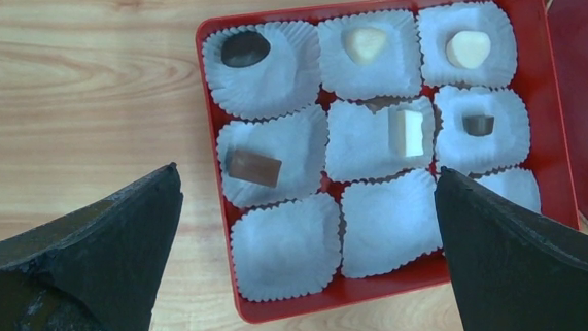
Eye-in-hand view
Operator: Which way, left or right, would I slide the gripper in a photo edit to move it away from the brown bar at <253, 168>? Format: JSON
Robot: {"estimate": "right"}
Operator: Does a leftward nudge carry the red box at <423, 273> toward the centre or away from the centre of the image? Format: JSON
Robot: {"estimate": "toward the centre"}
